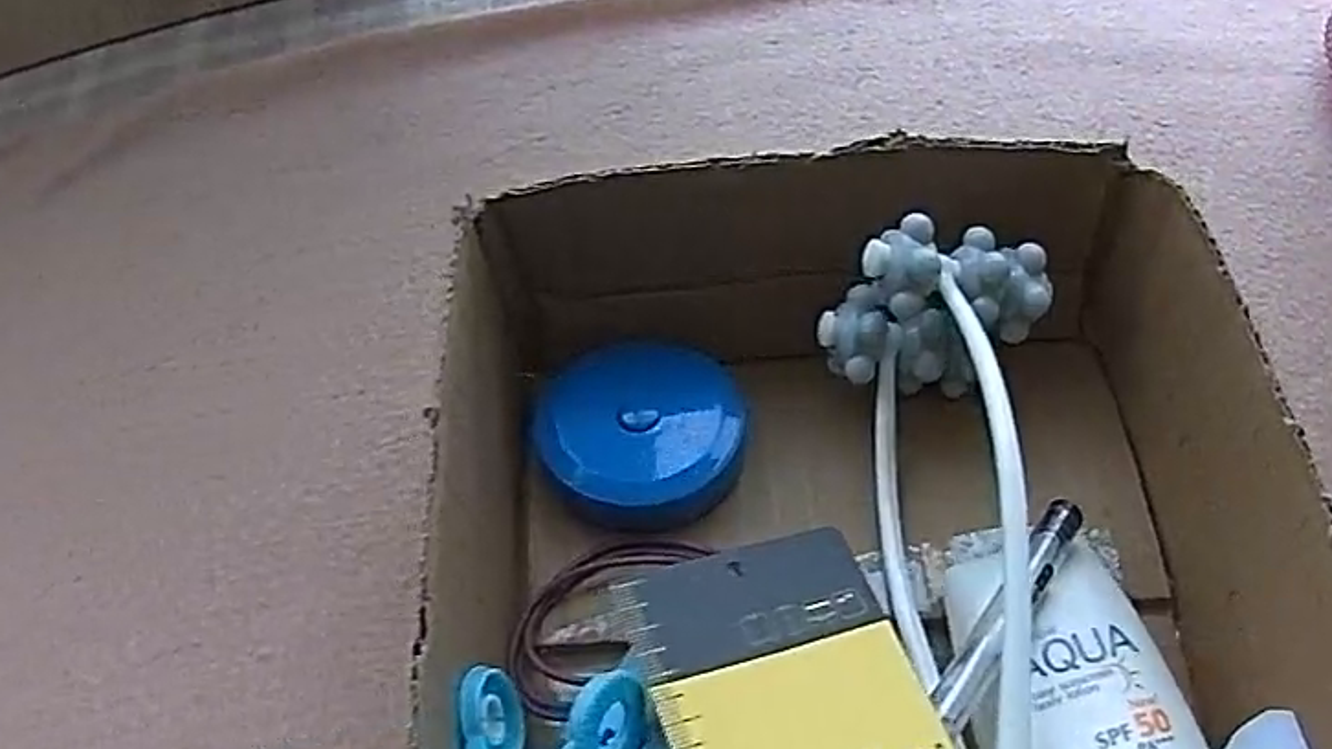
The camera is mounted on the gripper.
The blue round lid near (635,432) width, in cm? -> 4.8
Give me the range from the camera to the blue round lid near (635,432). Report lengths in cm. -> 25.5
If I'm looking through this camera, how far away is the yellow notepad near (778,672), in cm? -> 20.3
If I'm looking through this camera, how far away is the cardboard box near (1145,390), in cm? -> 24.2
